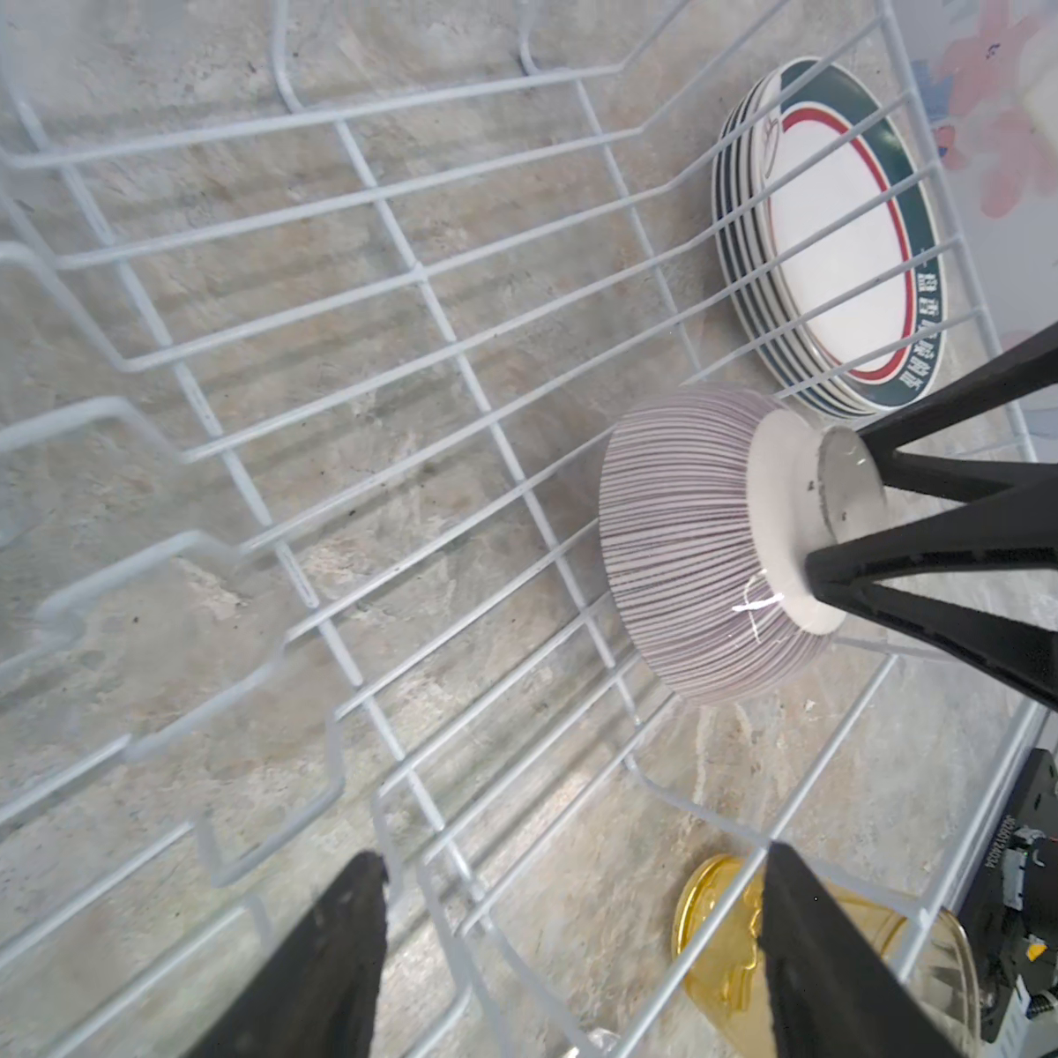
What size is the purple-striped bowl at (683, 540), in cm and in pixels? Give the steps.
Real span ≈ 9.3 cm
Opposite edges: (607, 578), (882, 486)
Apparent span = √((882 - 607)² + (578 - 486)²) = 290 px
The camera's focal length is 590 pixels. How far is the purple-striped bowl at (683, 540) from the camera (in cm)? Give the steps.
Depth = focal length × real span / apparent span = 590 × 9.3 / 290 = 18.9 cm
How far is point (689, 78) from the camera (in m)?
0.321
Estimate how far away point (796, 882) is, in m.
0.082
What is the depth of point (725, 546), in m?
0.173
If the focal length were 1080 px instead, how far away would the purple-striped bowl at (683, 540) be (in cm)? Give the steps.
Depth = focal length × real span / apparent span = 1080 × 9.3 / 290 = 34.6 cm
